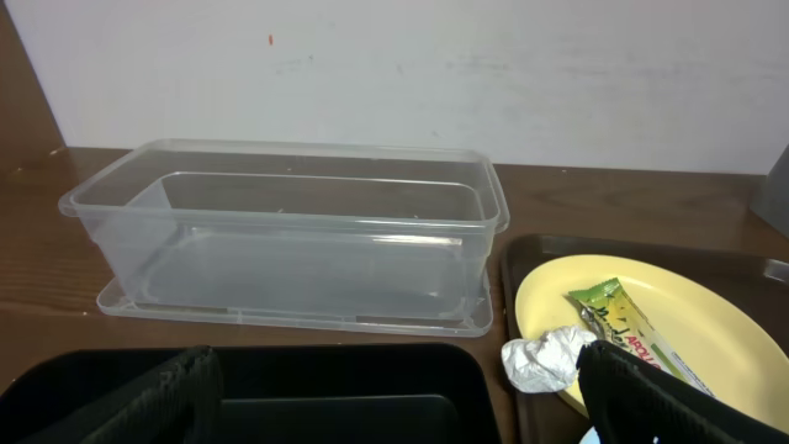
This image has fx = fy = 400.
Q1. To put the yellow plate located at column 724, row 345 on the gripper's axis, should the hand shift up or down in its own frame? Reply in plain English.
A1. For pointing at the yellow plate located at column 724, row 345, the required vertical shift in the end effector's frame is down.

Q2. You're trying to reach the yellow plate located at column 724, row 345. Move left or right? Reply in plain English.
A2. The yellow plate lies to the gripper's right.

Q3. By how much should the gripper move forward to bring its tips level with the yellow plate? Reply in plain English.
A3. The gripper's remaining advance to be level with the yellow plate is 160 mm.

